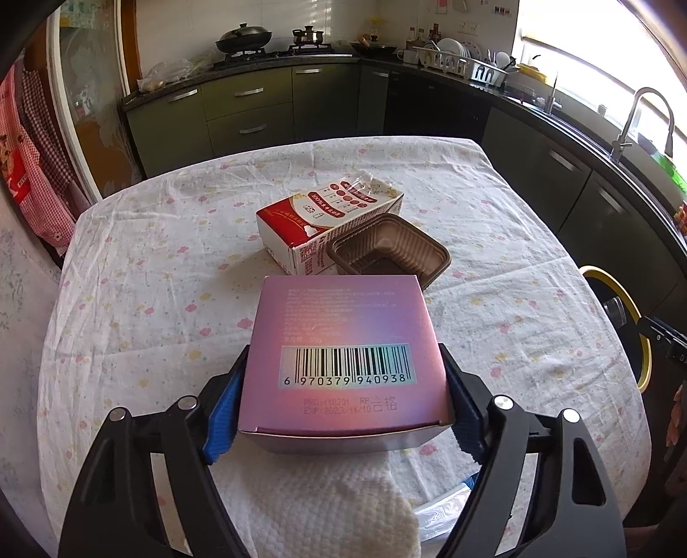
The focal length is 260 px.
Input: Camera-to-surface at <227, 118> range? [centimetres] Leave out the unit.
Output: 106.1
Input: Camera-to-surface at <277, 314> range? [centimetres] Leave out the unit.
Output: 11.2
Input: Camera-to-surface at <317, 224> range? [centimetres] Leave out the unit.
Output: 18.2
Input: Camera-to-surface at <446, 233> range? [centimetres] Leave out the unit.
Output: 23.6
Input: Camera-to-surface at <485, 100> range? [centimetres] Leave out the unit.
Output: 63.4
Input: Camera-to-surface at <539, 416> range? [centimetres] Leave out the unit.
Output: 6.3
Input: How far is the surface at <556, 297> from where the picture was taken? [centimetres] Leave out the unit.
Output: 19.4
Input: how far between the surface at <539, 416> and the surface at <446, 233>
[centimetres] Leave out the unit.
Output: 20.0
